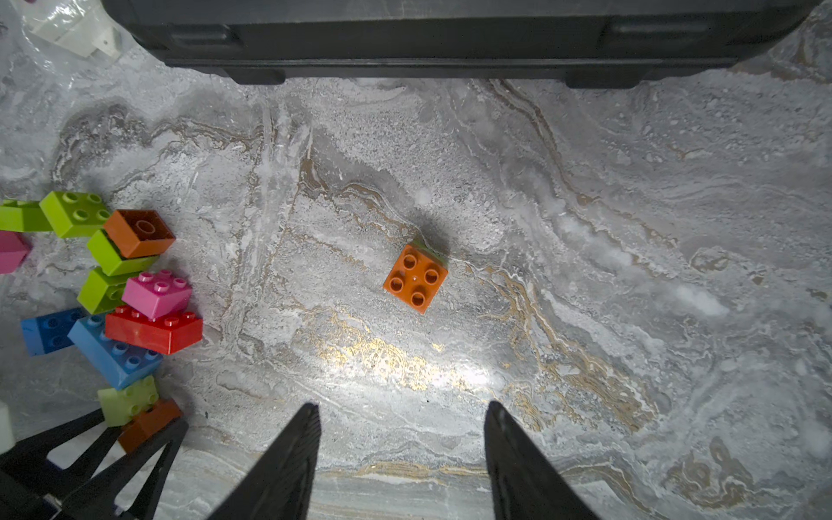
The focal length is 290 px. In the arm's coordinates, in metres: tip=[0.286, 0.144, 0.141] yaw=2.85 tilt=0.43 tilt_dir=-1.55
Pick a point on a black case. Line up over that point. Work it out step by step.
Black case: at (602, 44)
Spot straight below the gripper: (428, 314)
Error right in the image ~ 0.086 m
Error up in the image ~ 0.144 m
Image right, in the arm's axes = (cos(yaw), sin(yaw)) = (cos(2.85), sin(2.85)) = (-0.958, 0.287)
Image up, in the arm's axes = (-sin(yaw), cos(yaw)) = (-0.287, -0.958)
Move = error right * image right + error up * image up = 0.086 * (-0.958, 0.287) + 0.144 * (-0.287, -0.958) = (-0.124, -0.113) m
Target = tip + move = (0.286, 0.144) + (-0.124, -0.113) = (0.162, 0.031) m
Distance to move = sqrt((-0.124)**2 + (-0.113)**2) = 0.168 m
Lined up to begin with (within 0.02 m)? 0.168 >= 0.02, so no
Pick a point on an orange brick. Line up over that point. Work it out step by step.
Orange brick: at (417, 275)
Spot straight below the gripper: (428, 314)
Error right in the image ~ -0.006 m
Error up in the image ~ 0.033 m
Image right, in the arm's axes = (cos(yaw), sin(yaw)) = (cos(2.85), sin(2.85)) = (-0.958, 0.287)
Image up, in the arm's axes = (-sin(yaw), cos(yaw)) = (-0.287, -0.958)
Move = error right * image right + error up * image up = -0.006 * (-0.958, 0.287) + 0.033 * (-0.287, -0.958) = (-0.004, -0.033) m
Target = tip + move = (0.286, 0.144) + (-0.004, -0.033) = (0.282, 0.111) m
Distance to move = sqrt((-0.004)**2 + (-0.033)**2) = 0.033 m
Lined up to begin with (within 0.02 m)? 0.033 >= 0.02, so no
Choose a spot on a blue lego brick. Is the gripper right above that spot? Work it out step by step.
Blue lego brick: at (122, 362)
Spot straight below the gripper: (428, 314)
Error right in the image ~ -0.251 m
Error up in the image ~ -0.044 m
Image right, in the arm's axes = (cos(yaw), sin(yaw)) = (cos(2.85), sin(2.85)) = (-0.958, 0.287)
Image up, in the arm's axes = (-sin(yaw), cos(yaw)) = (-0.287, -0.958)
Move = error right * image right + error up * image up = -0.251 * (-0.958, 0.287) + (-0.044) * (-0.287, -0.958) = (0.253, -0.030) m
Target = tip + move = (0.286, 0.144) + (0.253, -0.030) = (0.539, 0.114) m
Distance to move = sqrt(0.253**2 + (-0.030)**2) = 0.255 m
Lined up (within 0.02 m)? 0.255 >= 0.02, so no
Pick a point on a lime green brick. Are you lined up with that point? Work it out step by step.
Lime green brick: at (76, 213)
Spot straight below the gripper: (428, 314)
Error right in the image ~ -0.286 m
Error up in the image ~ 0.070 m
Image right, in the arm's axes = (cos(yaw), sin(yaw)) = (cos(2.85), sin(2.85)) = (-0.958, 0.287)
Image up, in the arm's axes = (-sin(yaw), cos(yaw)) = (-0.287, -0.958)
Move = error right * image right + error up * image up = -0.286 * (-0.958, 0.287) + 0.070 * (-0.287, -0.958) = (0.254, -0.149) m
Target = tip + move = (0.286, 0.144) + (0.254, -0.149) = (0.540, -0.005) m
Distance to move = sqrt(0.254**2 + (-0.149)**2) = 0.294 m
Lined up (within 0.02 m)? 0.294 >= 0.02, so no
